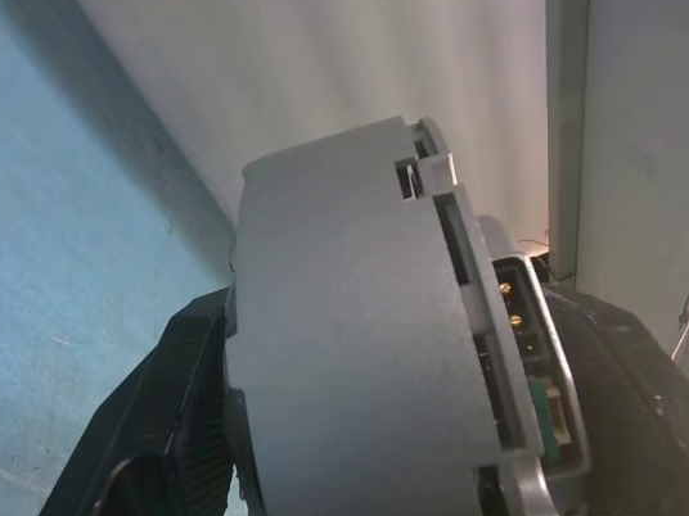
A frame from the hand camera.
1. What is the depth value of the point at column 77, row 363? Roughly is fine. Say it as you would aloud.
twenty-three centimetres
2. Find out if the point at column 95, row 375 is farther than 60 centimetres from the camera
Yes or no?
no
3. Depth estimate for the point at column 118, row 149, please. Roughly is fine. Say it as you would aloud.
forty centimetres
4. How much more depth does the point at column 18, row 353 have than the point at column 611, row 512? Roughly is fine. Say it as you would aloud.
thirteen centimetres
